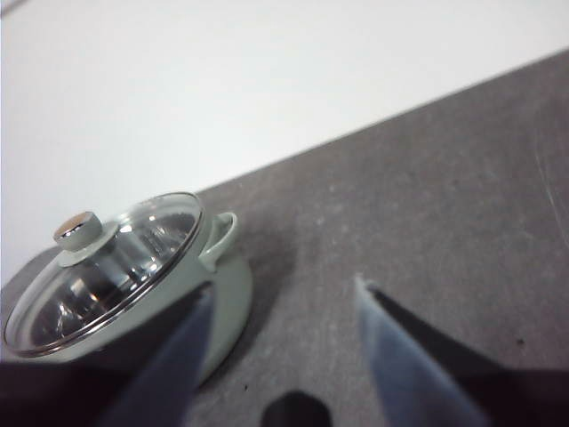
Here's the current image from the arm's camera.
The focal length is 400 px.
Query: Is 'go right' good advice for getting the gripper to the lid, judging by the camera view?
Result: no
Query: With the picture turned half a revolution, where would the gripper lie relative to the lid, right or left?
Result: left
